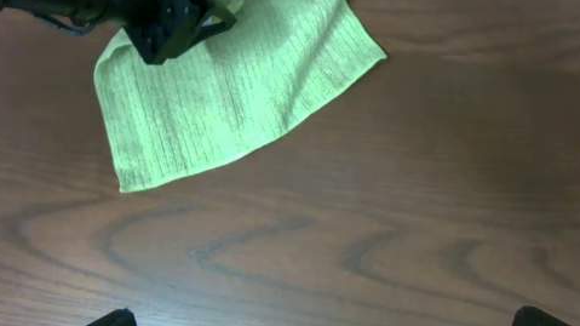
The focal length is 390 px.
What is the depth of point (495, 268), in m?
0.35
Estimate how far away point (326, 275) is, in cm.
35.9
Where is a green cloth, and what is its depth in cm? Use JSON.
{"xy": [194, 110], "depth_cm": 39.3}
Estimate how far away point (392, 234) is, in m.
0.36
